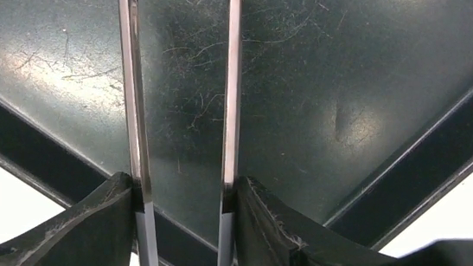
[request] Is the black tray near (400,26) less than 8 inches away from the gripper tips or not? Write 1 for yes and 0 for no.
[reply] 1
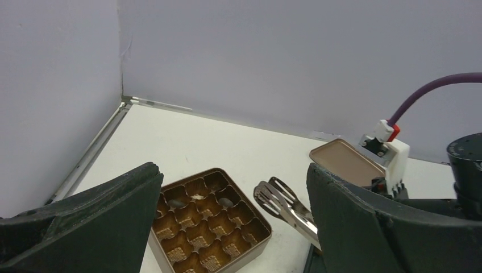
[request] Is the tray near (210,235) less than 20 inches away from the gripper tips or not? Write 1 for yes and 0 for no.
[reply] 1
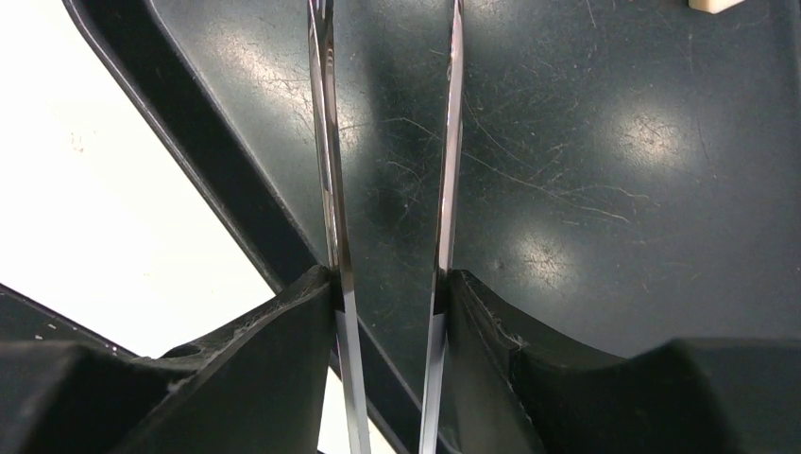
[request] Is the black tray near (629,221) less than 10 inches away from the gripper tips or not? Write 1 for yes and 0 for no.
[reply] 1
